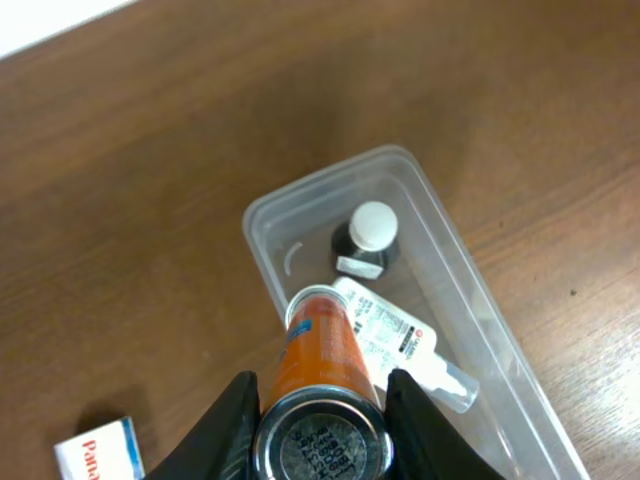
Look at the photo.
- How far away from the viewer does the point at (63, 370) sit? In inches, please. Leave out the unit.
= 14.6
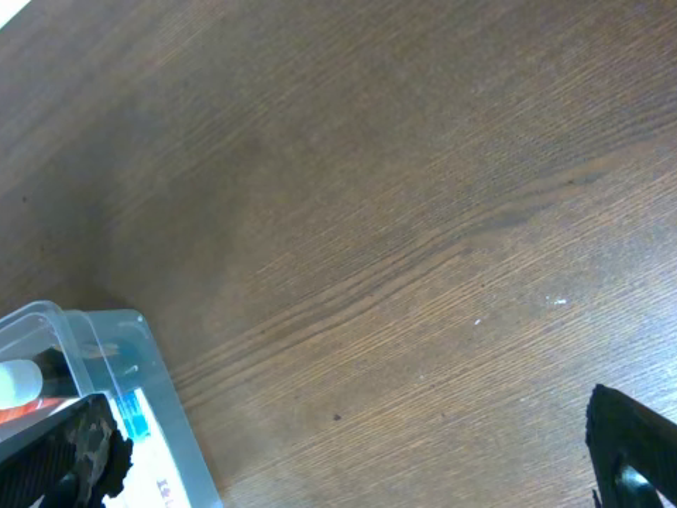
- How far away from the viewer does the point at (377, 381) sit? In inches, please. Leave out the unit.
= 13.5
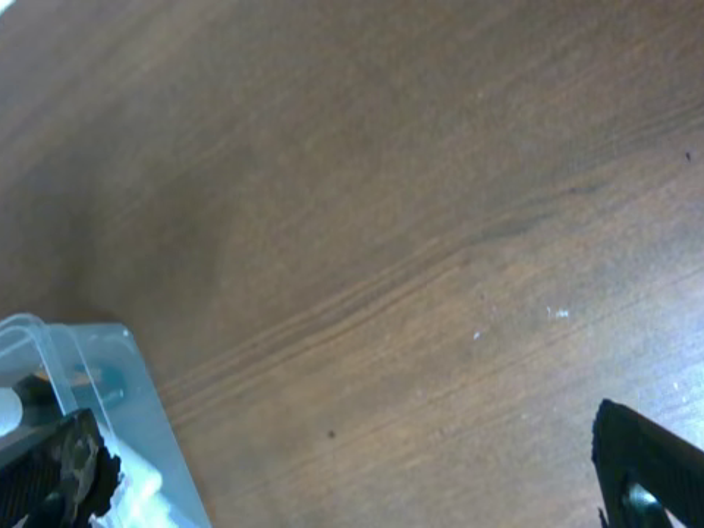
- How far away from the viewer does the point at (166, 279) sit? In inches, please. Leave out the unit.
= 15.1
